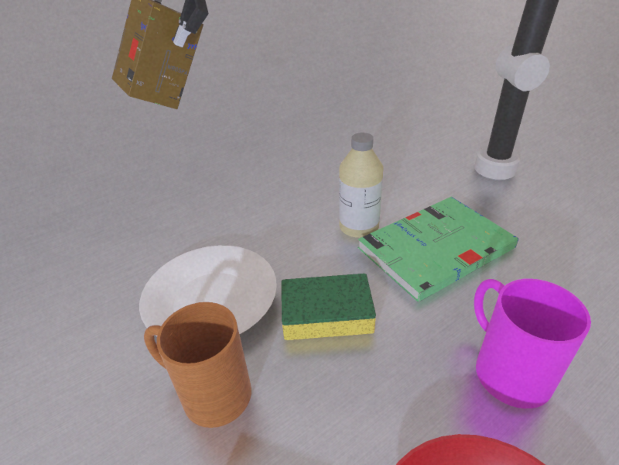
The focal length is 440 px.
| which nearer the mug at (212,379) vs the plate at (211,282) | the mug |
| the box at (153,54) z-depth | 54.9 cm |
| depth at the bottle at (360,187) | 61.3 cm |
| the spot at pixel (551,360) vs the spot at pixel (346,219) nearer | the spot at pixel (551,360) |
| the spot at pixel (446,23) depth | 158.5 cm |
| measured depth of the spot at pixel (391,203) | 73.6 cm |
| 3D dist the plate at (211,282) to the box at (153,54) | 30.4 cm |
